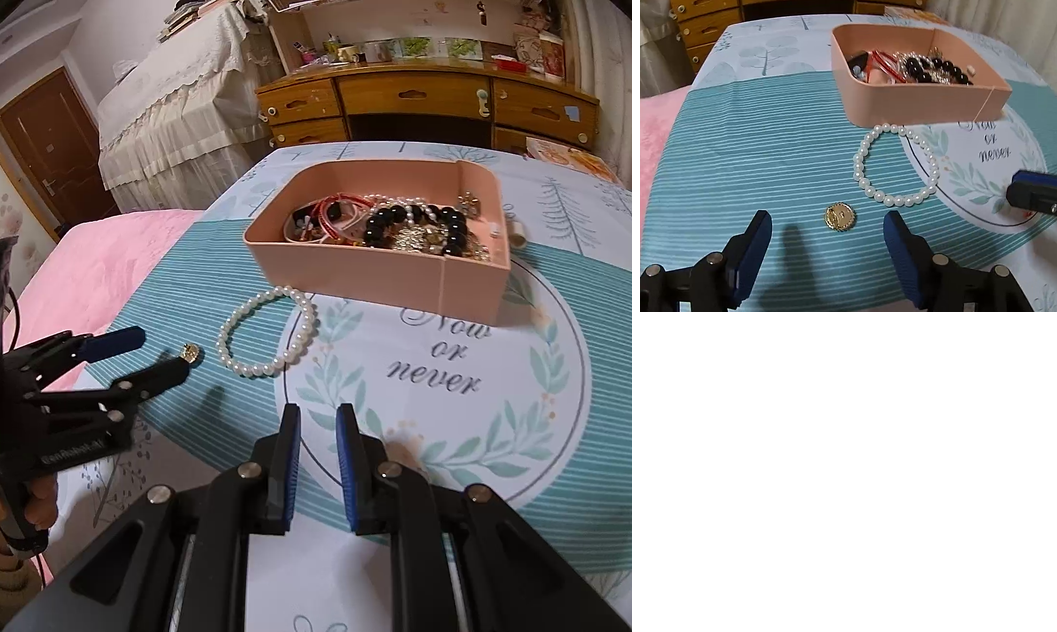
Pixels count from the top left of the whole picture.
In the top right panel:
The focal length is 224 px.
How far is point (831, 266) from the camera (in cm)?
12.5
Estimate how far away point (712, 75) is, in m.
0.24
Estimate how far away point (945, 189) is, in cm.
15.4
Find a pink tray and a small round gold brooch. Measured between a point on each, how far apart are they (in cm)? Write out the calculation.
Pink tray: at (920, 105), depth ≈ 17.3 cm
Small round gold brooch: at (840, 217), depth ≈ 14.0 cm
Offset in the image plane ≈ 10.9 cm
Depth offset = 17.3 - 14.0 = 3.3 cm
Distance = sqrt(offset in the image plane^2 + depth offset^2) = sqrt(10.9^2 + 3.3^2) = 11.4 cm
